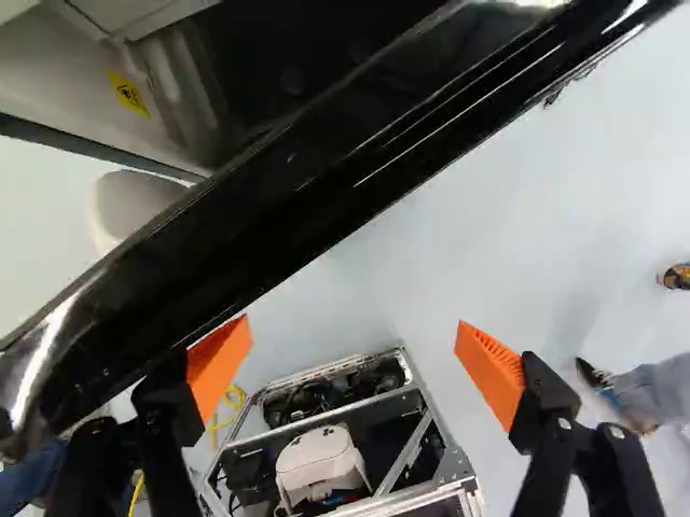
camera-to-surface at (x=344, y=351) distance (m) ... 0.932
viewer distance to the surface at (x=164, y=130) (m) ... 0.263
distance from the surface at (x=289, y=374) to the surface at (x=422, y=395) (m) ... 0.518
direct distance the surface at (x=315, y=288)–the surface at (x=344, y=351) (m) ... 0.257
